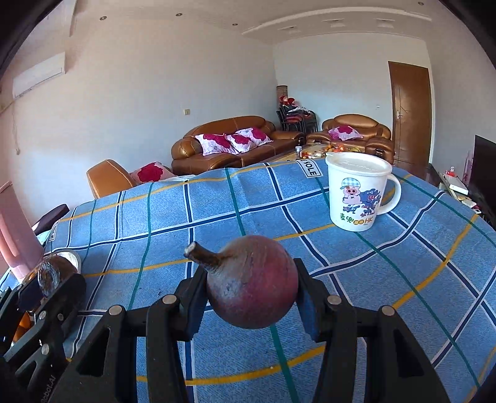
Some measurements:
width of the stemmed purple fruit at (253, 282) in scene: 4.5 centimeters
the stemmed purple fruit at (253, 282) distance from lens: 7.9 centimeters
